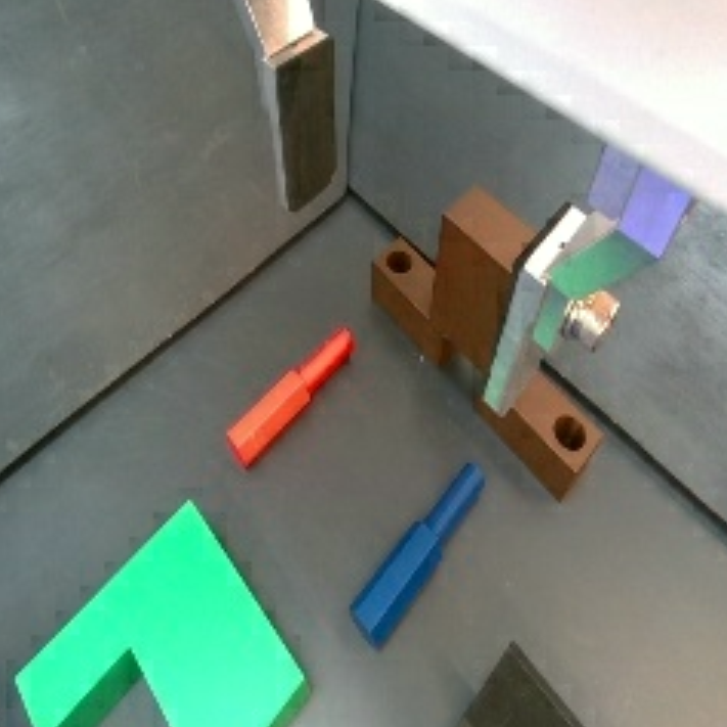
[INFO] the spot at (133, 81) depth (from camera): 33.3cm
[INFO] the spot at (716, 685) distance from viewpoint: 25.4cm
[INFO] depth reading for the spot at (578, 354): 33.6cm
[INFO] distance to the spot at (722, 608) minus distance to the spot at (219, 654): 3.8cm
